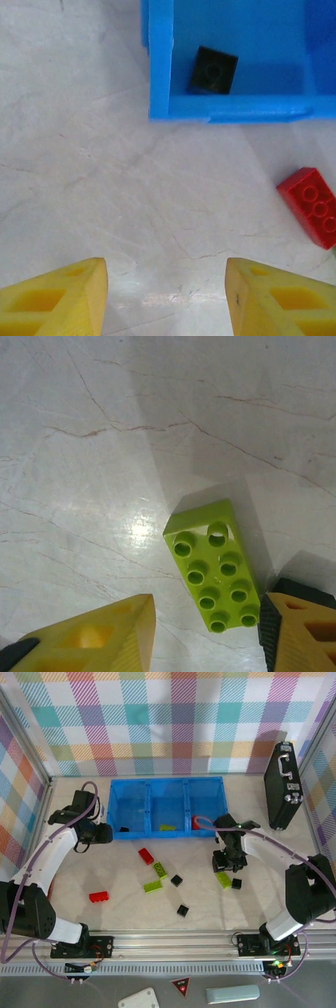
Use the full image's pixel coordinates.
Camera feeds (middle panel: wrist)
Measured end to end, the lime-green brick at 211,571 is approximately 0.065 meters.
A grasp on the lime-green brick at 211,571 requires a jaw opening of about 0.030 meters.
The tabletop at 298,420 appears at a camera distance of 0.118 meters.
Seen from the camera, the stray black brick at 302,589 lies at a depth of 0.141 meters.
